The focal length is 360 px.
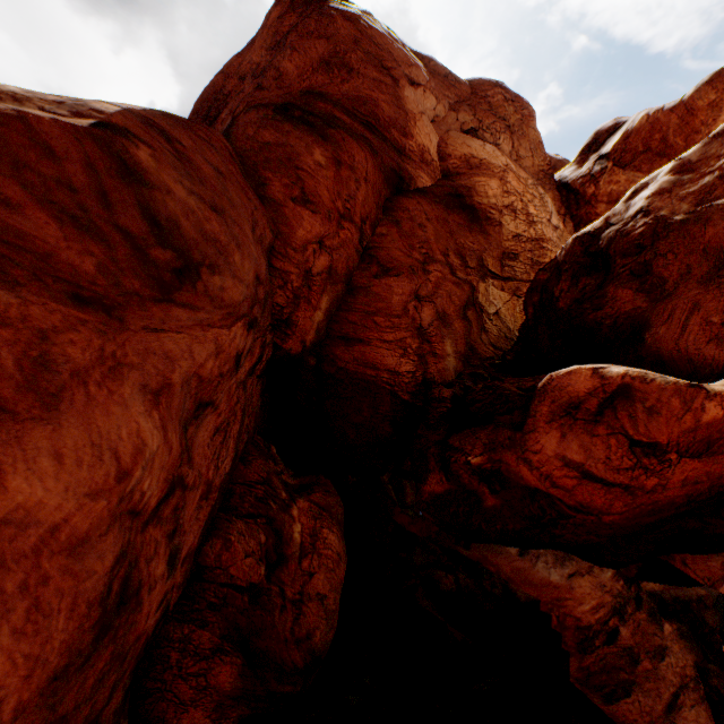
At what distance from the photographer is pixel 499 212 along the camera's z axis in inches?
693

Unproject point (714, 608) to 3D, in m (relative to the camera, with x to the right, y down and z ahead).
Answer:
(24.69, 17.24, 25.36)

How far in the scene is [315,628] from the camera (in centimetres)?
1158

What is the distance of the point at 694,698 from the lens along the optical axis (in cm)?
1009

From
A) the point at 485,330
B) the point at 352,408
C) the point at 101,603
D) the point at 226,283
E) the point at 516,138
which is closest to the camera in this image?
the point at 101,603

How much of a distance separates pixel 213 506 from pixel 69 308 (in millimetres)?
7141

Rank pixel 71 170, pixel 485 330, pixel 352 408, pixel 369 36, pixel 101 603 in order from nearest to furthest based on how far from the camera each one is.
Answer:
pixel 101 603 < pixel 71 170 < pixel 352 408 < pixel 485 330 < pixel 369 36

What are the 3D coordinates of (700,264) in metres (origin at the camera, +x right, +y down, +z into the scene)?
(7.84, -2.26, 8.38)

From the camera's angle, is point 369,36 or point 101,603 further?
point 369,36

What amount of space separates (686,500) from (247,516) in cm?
1251

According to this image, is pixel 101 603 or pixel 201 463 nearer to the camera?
pixel 101 603

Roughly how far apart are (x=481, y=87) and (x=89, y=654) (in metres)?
33.9

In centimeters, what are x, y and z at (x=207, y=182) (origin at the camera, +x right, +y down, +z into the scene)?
(-453, -525, 1061)

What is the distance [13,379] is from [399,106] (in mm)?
18146

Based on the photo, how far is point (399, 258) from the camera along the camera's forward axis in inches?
615

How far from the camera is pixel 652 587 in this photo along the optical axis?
14477 millimetres

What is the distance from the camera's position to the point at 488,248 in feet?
57.7

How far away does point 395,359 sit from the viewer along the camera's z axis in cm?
1533

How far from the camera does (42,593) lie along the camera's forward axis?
19.6ft

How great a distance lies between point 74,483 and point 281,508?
7.65 m

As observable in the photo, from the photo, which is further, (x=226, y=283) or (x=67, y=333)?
(x=226, y=283)

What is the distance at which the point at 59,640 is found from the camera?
6121 millimetres

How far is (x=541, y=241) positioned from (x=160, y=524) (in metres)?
19.9
